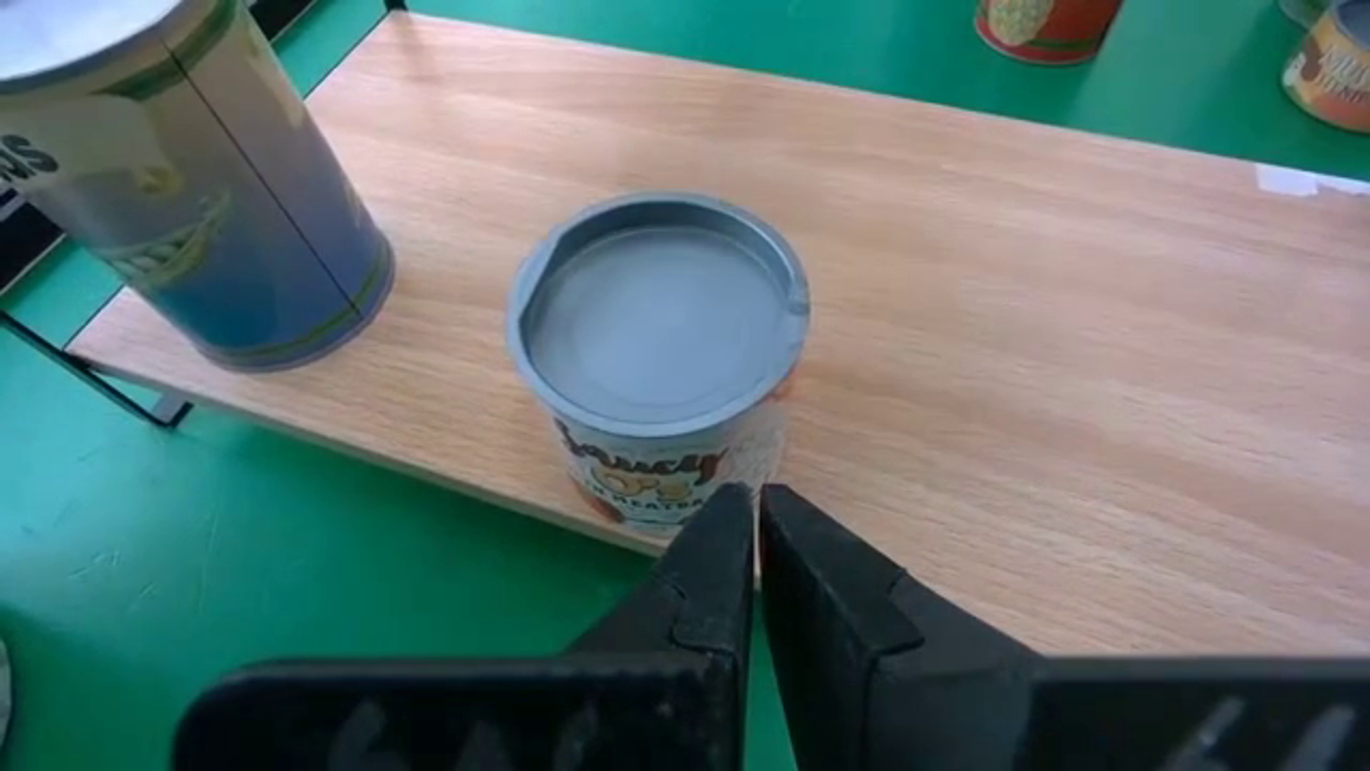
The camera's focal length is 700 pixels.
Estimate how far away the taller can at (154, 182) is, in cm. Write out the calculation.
Actual size ≈ 6.1 cm
Edges: (69, 233), (299, 96)
Size in the image = √((299 − 69)² + (233 − 96)²) = 268 px
Depth = focal length × actual size ÷ size in the image = 700 × 6.1 ÷ 268 = 15.9 cm
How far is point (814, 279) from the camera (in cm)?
21.9
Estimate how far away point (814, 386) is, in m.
0.20
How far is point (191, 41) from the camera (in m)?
0.14
